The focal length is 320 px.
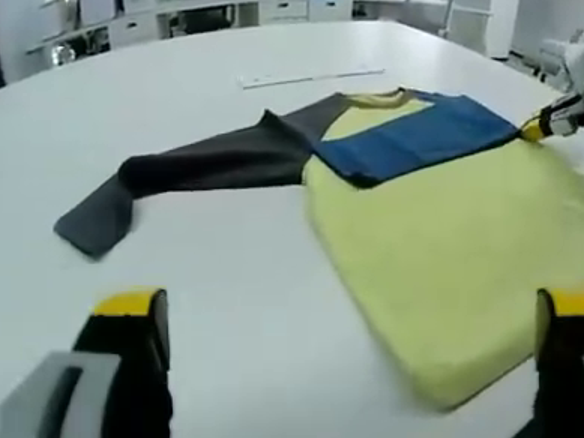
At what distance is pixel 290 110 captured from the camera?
1.475 ft

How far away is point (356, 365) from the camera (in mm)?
186

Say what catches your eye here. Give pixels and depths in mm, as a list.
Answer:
- dark grey sleeve [198,173]: 322 mm
- thin pale strip [305,77]: 554 mm
- blue sleeve [416,135]: 375 mm
- round white table [78,95]: 570 mm
- garment [455,245]: 245 mm

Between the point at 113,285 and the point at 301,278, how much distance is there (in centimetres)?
15.7

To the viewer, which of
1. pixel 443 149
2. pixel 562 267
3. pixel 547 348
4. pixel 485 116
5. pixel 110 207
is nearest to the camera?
pixel 547 348

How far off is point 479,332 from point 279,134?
0.31 m

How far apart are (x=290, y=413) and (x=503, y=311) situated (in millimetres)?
165

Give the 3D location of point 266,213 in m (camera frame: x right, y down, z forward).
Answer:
(-0.023, -0.005, 0.293)

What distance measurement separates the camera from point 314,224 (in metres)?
0.28

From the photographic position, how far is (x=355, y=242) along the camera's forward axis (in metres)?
0.26

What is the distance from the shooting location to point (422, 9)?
85.89 inches

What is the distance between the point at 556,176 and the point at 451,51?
64.0 centimetres

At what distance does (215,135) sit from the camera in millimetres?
399

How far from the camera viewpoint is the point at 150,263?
9.89 inches

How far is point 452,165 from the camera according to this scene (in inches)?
12.97

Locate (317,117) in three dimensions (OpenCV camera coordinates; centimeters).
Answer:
(3.3, -13.8, 41.9)

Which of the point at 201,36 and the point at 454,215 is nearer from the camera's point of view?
the point at 454,215

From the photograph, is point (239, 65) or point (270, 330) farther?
point (239, 65)
